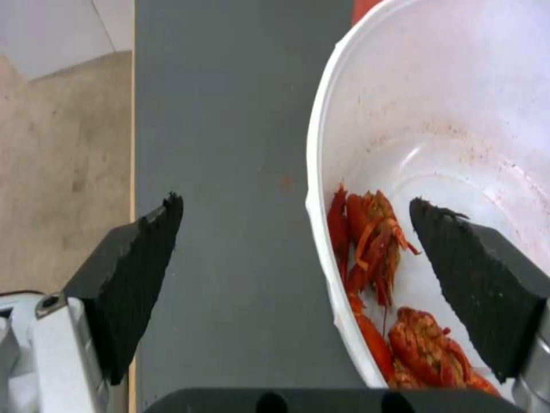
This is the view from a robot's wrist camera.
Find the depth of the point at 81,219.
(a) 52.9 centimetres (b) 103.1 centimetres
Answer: b
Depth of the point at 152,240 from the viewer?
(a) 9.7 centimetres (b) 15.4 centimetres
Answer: a
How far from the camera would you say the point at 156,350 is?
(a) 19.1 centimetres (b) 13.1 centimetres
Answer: a
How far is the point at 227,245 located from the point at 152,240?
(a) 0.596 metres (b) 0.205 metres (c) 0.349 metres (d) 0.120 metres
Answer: d
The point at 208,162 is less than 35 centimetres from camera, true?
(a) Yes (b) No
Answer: a
